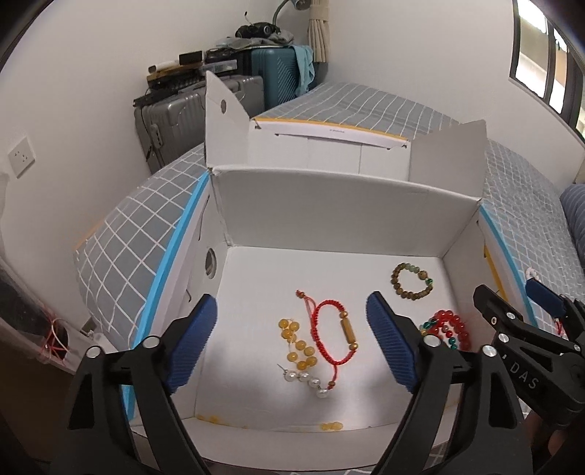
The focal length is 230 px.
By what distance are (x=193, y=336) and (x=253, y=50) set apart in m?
0.98

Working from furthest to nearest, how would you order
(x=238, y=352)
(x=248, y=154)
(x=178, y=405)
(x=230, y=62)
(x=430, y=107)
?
(x=430, y=107), (x=230, y=62), (x=248, y=154), (x=238, y=352), (x=178, y=405)

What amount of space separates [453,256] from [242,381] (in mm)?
320

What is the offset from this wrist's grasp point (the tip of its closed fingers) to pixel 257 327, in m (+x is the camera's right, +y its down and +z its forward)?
(-0.034, 0.059, 0.095)

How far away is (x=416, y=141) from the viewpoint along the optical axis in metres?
0.38

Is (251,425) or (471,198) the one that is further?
(471,198)

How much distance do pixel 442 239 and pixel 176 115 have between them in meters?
0.66

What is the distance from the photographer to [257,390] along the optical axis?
18.2 centimetres

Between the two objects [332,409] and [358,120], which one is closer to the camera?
[332,409]

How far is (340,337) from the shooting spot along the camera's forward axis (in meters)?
0.22

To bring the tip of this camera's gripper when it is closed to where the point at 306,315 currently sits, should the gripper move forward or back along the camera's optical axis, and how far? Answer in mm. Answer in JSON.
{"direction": "forward", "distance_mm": 106}

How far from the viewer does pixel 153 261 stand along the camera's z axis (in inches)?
10.60

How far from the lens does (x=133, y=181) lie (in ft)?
2.26

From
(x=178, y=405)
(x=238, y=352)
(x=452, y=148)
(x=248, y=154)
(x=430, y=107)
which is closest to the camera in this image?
(x=178, y=405)

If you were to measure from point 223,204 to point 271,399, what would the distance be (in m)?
0.21

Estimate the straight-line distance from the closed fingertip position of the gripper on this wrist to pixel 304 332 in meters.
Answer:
0.11

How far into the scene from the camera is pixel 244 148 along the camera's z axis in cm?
37.4

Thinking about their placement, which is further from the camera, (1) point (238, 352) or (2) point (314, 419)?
(1) point (238, 352)

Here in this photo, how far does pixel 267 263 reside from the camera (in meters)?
0.28

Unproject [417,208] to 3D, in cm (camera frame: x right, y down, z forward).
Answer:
(14.8, -3.6, 23.0)

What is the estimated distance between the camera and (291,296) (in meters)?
0.25

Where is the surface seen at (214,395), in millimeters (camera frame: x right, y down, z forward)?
(-75, 154, 174)

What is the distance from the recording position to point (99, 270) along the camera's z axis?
0.841 ft

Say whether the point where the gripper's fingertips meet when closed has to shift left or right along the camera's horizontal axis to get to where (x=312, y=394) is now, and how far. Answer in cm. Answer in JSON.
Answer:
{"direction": "right", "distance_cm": 2.2}

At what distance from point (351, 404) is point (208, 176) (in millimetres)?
266

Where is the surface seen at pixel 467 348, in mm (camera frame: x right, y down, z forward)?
(225, 138, 194)

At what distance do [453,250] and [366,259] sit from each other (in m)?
0.14
